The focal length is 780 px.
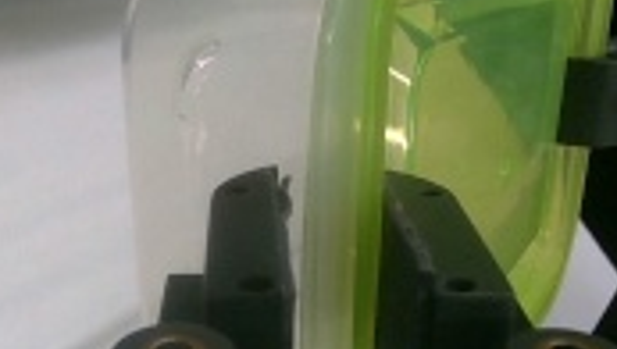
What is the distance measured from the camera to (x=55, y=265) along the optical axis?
242 millimetres

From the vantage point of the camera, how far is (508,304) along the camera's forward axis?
0.267 feet

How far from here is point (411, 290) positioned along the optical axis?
3.40 inches

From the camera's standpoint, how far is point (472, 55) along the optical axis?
0.192 m

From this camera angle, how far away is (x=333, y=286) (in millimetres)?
99

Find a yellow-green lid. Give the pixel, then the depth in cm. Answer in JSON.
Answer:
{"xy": [447, 58], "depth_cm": 18.7}

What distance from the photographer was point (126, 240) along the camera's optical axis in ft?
0.878

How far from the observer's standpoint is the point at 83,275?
24.7 centimetres

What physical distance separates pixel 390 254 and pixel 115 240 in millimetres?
185

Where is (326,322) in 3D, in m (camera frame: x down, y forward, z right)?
(0.019, 0.099, 0.002)

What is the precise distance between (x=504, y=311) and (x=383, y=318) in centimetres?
2.0

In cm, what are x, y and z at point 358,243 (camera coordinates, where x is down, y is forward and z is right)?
(0.9, 9.9, 0.6)

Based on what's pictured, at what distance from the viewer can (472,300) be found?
0.264 feet

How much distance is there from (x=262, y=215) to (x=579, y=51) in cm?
14.3
